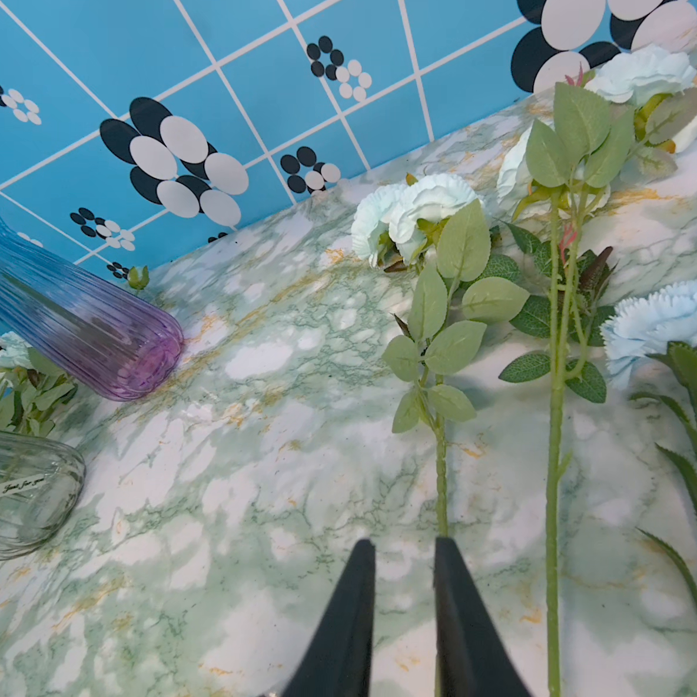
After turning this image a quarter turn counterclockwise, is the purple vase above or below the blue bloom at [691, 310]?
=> below
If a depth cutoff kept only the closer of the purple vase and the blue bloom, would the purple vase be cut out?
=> yes
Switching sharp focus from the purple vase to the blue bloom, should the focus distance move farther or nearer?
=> nearer
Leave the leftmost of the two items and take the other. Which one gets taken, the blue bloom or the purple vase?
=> the blue bloom
